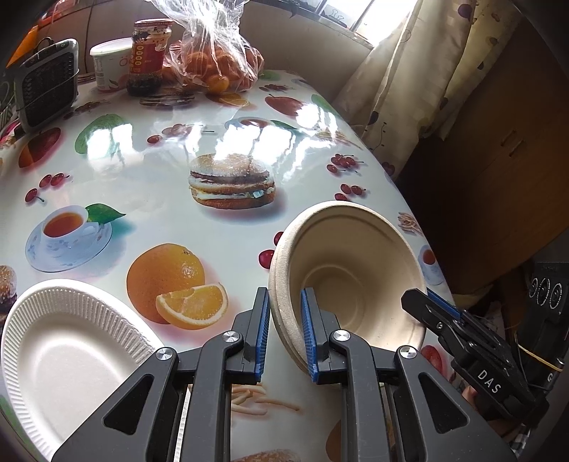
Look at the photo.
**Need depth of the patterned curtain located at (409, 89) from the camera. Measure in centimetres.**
Around 38.2 cm.

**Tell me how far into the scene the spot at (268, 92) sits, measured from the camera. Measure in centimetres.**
Around 38.2 cm.

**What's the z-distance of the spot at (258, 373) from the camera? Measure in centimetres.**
Around 6.7 cm.

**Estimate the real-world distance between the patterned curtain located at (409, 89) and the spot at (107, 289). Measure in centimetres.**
Around 66.1 cm.

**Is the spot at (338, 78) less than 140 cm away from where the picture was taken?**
Yes.

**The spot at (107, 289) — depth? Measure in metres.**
Around 0.124 m.

